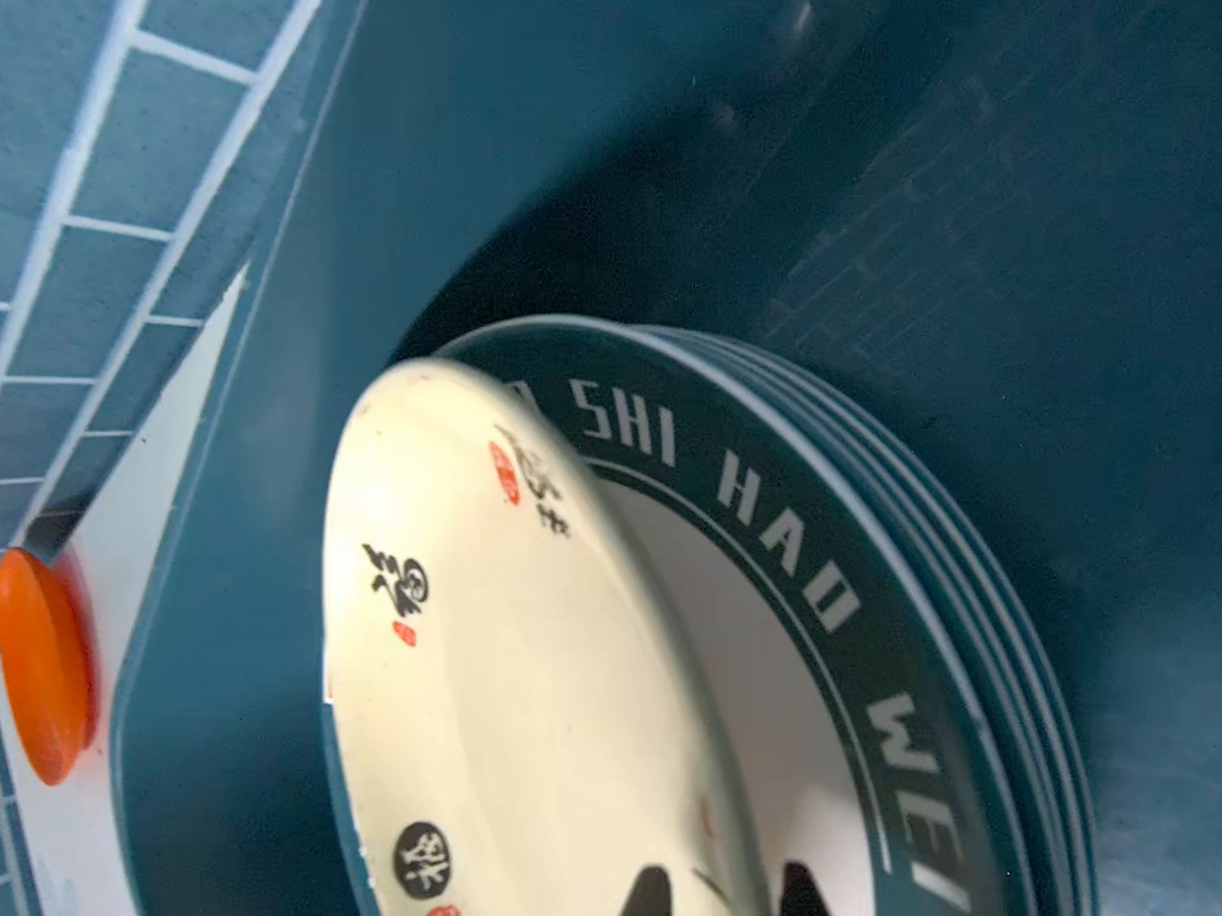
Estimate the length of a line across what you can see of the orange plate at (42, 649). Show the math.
True size ≈ 14.1 cm
Opposite edges: (23, 549), (67, 775)
Size in pixels = √((67 − 23)² + (775 − 549)²) = 230 px
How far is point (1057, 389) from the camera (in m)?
0.12
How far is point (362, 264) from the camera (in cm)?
13.0
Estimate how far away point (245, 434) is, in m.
0.15
